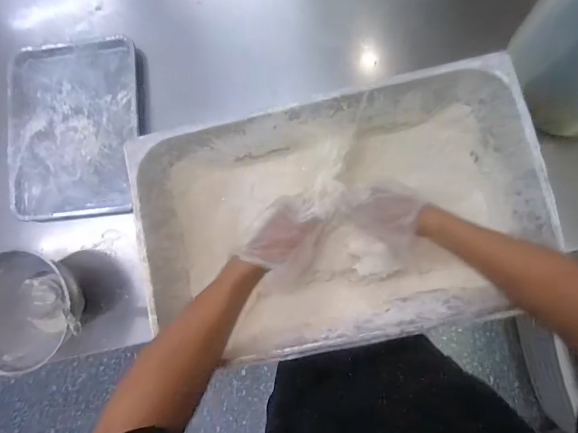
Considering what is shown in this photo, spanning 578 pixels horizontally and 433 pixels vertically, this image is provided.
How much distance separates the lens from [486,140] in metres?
0.50

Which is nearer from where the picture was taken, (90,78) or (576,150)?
(90,78)

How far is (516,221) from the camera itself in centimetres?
45.8

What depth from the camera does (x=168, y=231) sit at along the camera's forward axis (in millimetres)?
532

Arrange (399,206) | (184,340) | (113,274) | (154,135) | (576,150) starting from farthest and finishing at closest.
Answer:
1. (576,150)
2. (113,274)
3. (154,135)
4. (399,206)
5. (184,340)

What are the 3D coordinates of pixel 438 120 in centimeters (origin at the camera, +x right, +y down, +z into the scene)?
(24.2, -15.4, 54.2)

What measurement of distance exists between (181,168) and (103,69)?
0.27m

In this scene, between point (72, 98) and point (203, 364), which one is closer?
point (203, 364)

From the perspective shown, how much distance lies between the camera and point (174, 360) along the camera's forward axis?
368 mm

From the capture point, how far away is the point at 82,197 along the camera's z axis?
61.4 centimetres

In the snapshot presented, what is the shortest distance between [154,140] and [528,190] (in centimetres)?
49.9

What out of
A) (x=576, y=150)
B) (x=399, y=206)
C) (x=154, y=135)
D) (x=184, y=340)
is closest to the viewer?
(x=184, y=340)

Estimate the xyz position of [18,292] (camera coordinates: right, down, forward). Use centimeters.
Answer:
(-45.8, 12.9, 60.2)

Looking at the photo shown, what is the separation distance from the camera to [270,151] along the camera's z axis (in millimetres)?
590

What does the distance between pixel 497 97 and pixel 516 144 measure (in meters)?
0.07

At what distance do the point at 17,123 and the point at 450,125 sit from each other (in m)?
0.76

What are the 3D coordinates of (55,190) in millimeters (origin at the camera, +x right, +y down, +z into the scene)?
(-408, -46, 619)

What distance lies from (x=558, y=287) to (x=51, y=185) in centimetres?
76.3

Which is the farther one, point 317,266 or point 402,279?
point 402,279

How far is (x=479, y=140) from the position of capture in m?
0.51

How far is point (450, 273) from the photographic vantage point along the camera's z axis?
0.59 metres

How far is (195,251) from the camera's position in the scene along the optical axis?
567mm

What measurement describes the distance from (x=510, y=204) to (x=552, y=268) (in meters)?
0.14
